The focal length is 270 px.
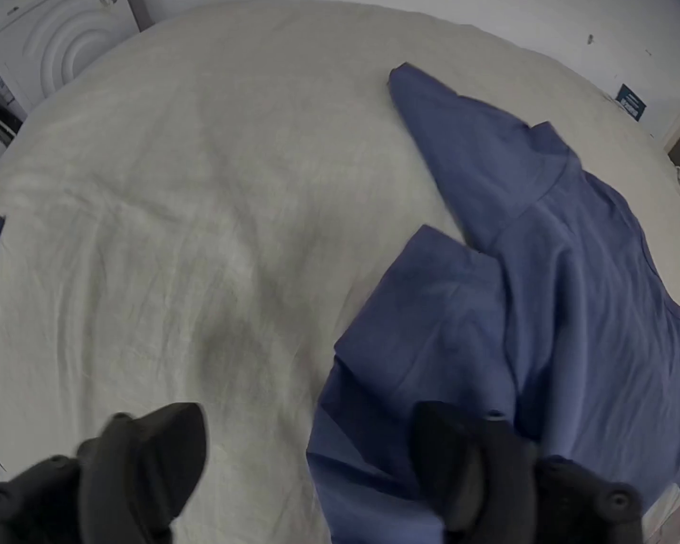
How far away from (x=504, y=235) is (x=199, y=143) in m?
0.242

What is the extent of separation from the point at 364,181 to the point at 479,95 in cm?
23.4

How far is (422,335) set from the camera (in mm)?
128

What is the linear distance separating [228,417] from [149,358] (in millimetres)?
58

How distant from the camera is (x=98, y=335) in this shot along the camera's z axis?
12.0 centimetres

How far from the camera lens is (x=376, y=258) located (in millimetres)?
155

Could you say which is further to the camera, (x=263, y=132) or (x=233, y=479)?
(x=263, y=132)

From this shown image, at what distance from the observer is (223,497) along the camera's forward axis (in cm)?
9.6

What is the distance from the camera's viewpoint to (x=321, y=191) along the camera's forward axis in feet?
0.566

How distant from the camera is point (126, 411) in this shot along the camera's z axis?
0.106m

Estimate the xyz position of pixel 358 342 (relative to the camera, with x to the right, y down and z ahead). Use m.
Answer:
(0.009, 0.034, 0.129)

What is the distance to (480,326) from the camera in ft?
0.432

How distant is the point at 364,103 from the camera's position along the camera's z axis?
22.0 cm

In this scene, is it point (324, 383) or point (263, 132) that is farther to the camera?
point (263, 132)

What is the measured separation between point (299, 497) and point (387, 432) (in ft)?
0.182

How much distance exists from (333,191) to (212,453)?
171mm

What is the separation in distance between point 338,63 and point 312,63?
0.100 feet

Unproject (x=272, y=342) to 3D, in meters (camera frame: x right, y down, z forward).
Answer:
(-0.034, 0.036, 0.132)

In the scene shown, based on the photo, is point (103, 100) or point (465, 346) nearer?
point (465, 346)

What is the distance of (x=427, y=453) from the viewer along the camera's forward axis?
0.274ft

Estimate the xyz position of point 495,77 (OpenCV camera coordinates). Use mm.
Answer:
(249, -299, 304)

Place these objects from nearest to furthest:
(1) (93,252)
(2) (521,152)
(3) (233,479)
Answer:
(3) (233,479)
(1) (93,252)
(2) (521,152)

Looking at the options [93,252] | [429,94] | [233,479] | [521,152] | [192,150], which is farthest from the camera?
[429,94]
